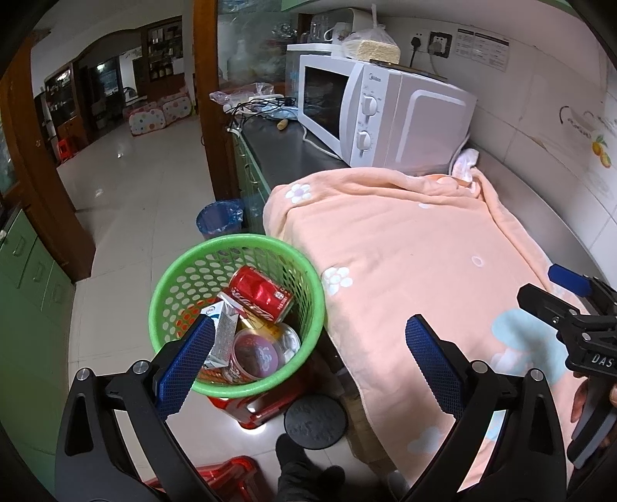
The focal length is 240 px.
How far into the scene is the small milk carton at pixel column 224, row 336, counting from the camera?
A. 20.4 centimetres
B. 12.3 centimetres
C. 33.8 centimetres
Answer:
C
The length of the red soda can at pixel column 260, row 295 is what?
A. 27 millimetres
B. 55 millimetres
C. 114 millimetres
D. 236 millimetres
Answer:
C
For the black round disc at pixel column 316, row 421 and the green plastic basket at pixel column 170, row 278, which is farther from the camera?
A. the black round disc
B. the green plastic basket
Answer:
A
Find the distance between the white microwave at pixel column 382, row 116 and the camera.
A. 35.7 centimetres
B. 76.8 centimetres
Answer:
A
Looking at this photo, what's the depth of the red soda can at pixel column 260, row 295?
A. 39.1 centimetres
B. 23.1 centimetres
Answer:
A
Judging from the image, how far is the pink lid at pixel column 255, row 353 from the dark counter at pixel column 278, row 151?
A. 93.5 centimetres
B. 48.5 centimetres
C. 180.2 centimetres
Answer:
B
